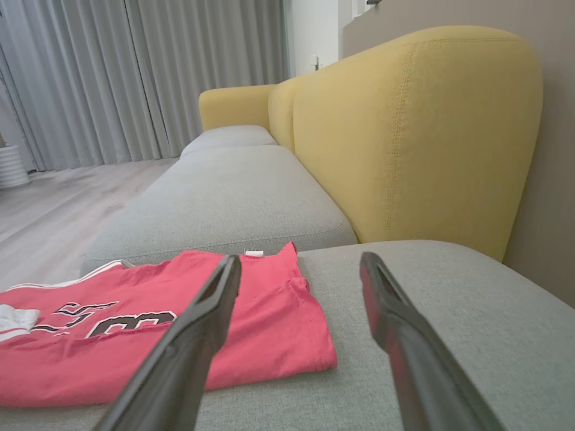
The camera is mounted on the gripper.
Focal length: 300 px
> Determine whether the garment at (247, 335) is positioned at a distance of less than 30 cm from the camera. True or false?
True.
